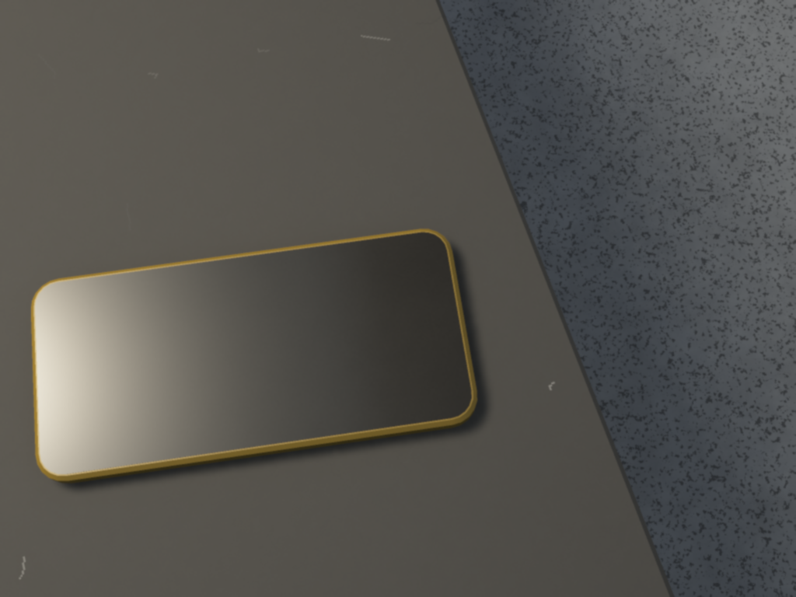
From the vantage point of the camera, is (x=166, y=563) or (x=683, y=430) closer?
(x=166, y=563)

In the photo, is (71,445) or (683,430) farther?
(683,430)

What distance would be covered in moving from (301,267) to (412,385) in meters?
0.06

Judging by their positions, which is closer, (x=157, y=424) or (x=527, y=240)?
(x=157, y=424)

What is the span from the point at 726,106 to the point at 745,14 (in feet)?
0.38

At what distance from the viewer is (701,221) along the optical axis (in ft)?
3.42

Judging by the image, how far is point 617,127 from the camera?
107.9 centimetres

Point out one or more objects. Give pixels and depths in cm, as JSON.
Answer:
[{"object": "phone", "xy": [249, 355], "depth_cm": 36.4}]

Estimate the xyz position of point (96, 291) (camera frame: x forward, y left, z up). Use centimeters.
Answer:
(37.2, 10.8, 0.3)

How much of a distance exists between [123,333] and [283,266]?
6.1 centimetres

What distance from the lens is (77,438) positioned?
354 mm

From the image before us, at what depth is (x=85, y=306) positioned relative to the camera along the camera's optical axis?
14.56 inches

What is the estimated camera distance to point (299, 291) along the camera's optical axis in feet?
1.22

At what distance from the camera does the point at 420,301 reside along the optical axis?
37.0 cm

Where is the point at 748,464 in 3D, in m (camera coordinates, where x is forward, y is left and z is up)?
(0.964, -0.326, -0.154)

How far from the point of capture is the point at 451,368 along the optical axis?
36.2cm

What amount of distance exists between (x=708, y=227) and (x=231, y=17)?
2.396 feet

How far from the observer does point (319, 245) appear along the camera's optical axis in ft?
1.24
